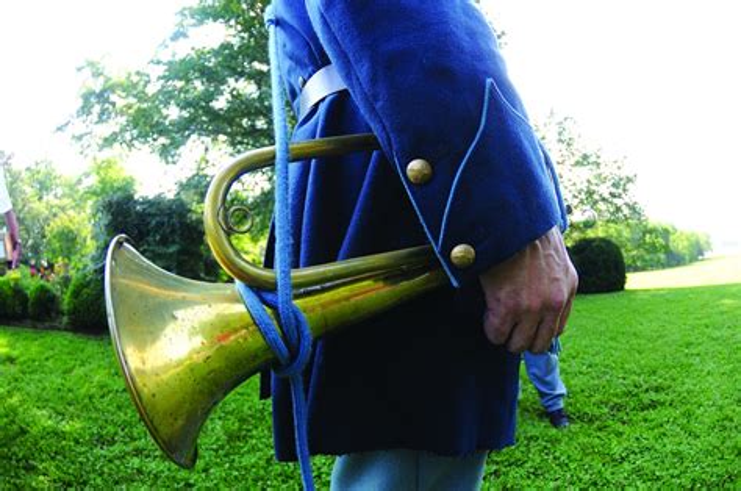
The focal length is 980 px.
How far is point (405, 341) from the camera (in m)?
0.998
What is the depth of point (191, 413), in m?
0.950
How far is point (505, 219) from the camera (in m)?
0.958
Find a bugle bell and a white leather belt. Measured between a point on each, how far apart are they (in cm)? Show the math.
Bugle bell: at (214, 319), depth ≈ 95.8 cm
White leather belt: at (319, 88), depth ≈ 102.5 cm
Offset in the image plane ≈ 25.6 cm
Depth offset = 102.5 - 95.8 = 6.7 cm
Straight-line distance = √(offset in the image plane² + depth offset²) = √(25.6² + 6.7²) = 26.5 cm
